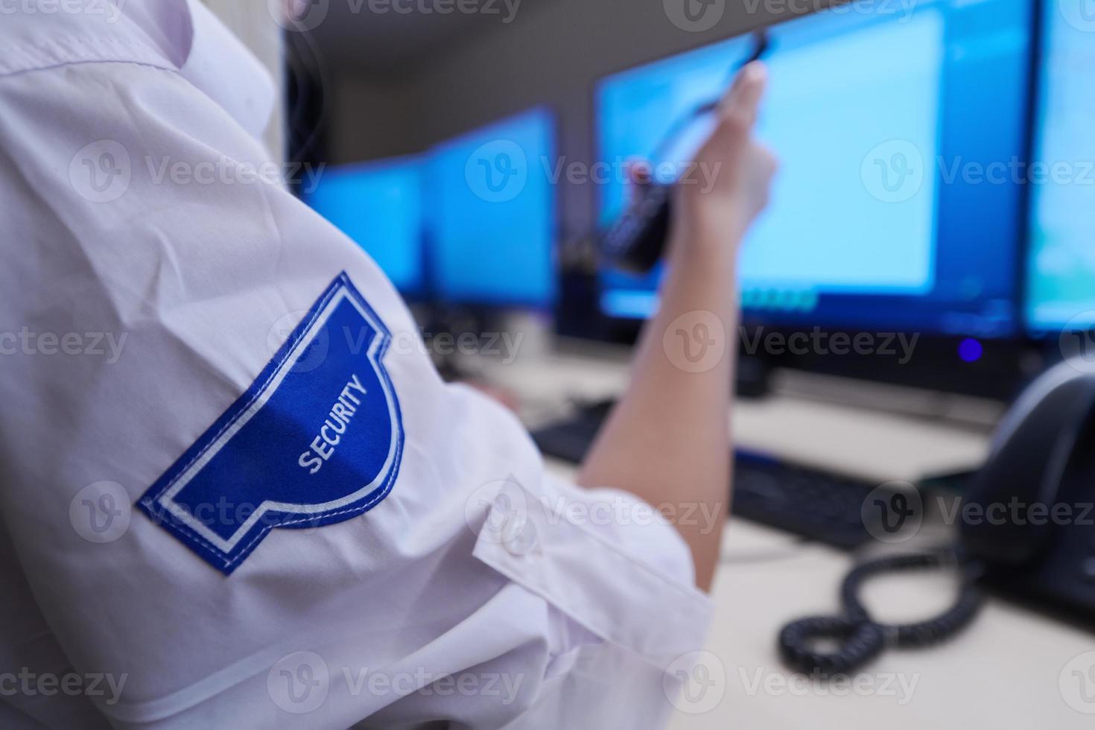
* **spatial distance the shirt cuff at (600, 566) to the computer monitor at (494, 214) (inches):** 41.3
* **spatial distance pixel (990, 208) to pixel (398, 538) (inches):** 22.1
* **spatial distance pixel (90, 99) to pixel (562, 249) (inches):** 37.4
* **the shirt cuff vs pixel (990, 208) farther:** pixel (990, 208)
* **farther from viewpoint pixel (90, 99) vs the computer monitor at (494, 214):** computer monitor at (494, 214)
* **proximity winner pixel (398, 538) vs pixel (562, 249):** pixel (398, 538)
